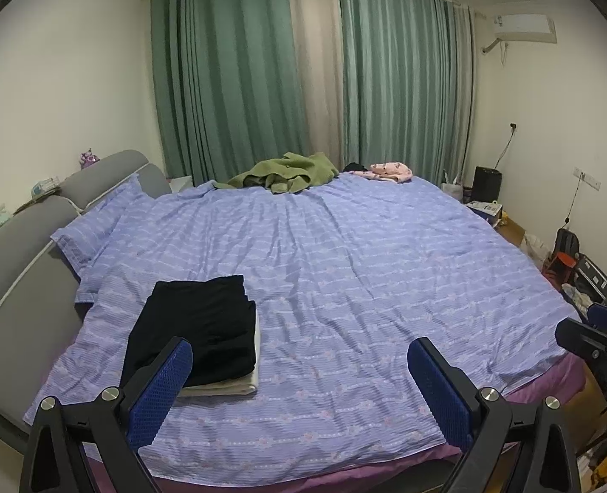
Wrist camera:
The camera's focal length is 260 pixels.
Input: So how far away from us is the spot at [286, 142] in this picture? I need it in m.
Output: 2.4m.
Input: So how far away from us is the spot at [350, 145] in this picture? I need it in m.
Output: 2.4m.
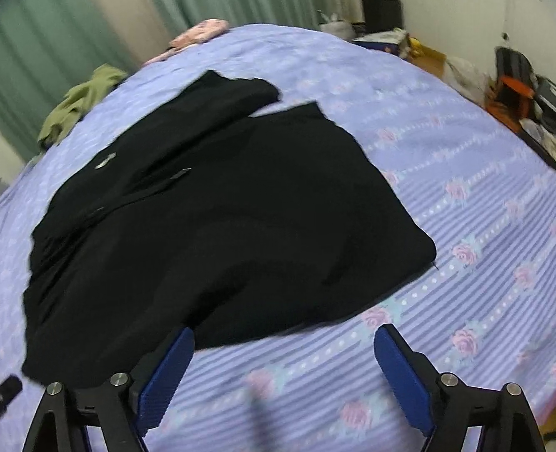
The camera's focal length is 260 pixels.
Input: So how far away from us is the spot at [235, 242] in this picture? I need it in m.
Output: 0.2m.
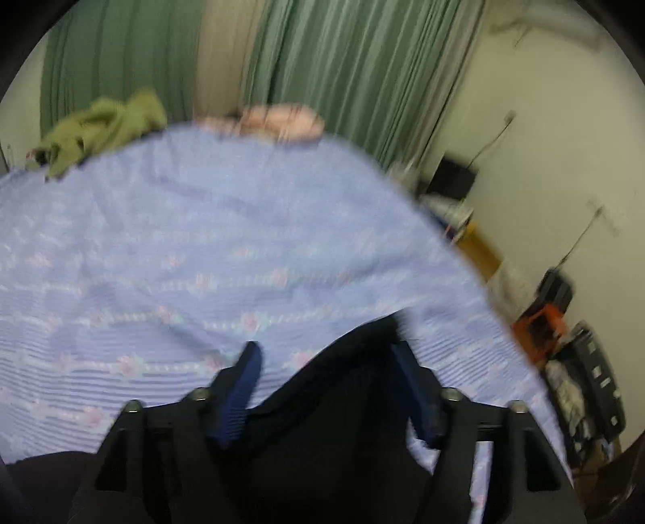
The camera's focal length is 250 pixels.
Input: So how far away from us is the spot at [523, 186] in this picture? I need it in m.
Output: 1.3m.
